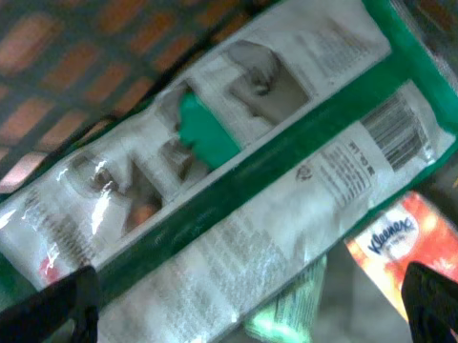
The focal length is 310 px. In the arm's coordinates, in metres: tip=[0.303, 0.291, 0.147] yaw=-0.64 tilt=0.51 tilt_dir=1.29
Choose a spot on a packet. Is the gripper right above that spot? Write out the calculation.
Packet: at (410, 234)
Where the gripper would land: (280, 235)
Offset right in the picture ≈ 0.075 m
Offset up in the picture ≈ 0.000 m
Picture right, in the arm's axes = (cos(yaw), sin(yaw)) = (cos(-0.64), sin(-0.64)) = (0.802, -0.597)
Picture up, in the arm's axes = (-sin(yaw), cos(yaw)) = (0.597, 0.802)
Move = offset right × picture right + offset up × picture up = 0.075 × (0.802, -0.597) + 0.000 × (0.597, 0.802) = (0.060, -0.045) m
Target = tip + move = (0.303, 0.291) + (0.060, -0.045) = (0.363, 0.246) m
Length of the move = √(0.060² + (-0.045)²) = 0.075 m
Lined up (within 0.02 m)? 0.075 ≥ 0.02, so no
